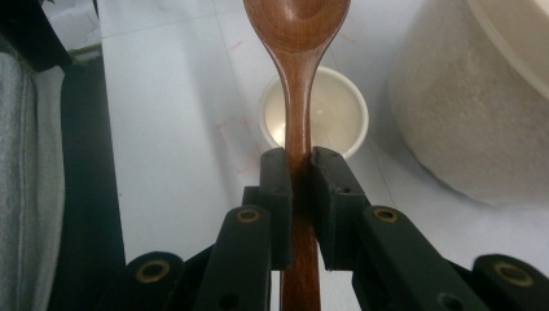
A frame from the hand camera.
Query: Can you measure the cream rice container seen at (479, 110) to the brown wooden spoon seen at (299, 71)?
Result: 9.9 centimeters
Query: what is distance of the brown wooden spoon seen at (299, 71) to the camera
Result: 9.3 centimeters
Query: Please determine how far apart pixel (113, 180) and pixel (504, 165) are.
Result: 25.4 centimeters
